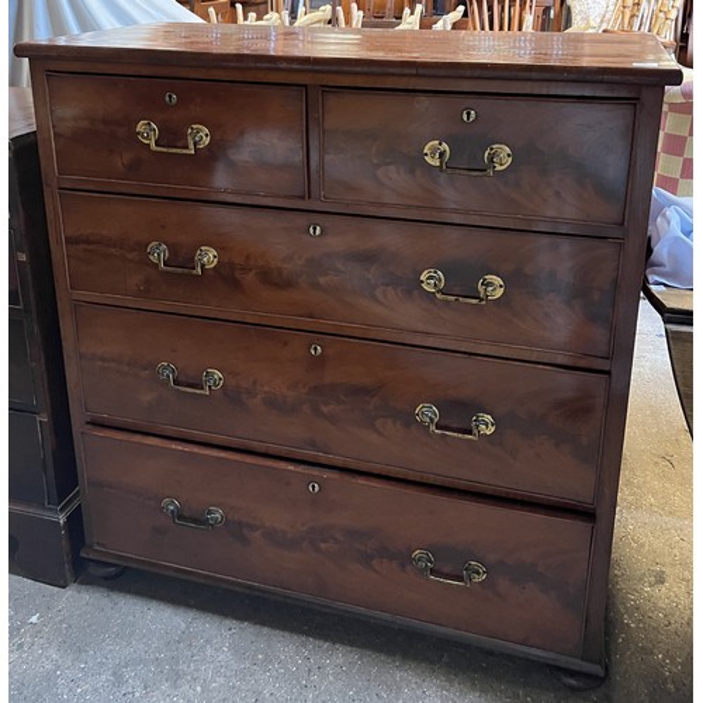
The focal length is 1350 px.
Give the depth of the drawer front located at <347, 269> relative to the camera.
It's about 2.24 m away.
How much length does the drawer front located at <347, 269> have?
0.92 m, roughly.
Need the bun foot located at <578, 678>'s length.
It comes to about 0.09 m.
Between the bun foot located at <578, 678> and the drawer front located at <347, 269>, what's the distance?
My estimate is 0.84 m.
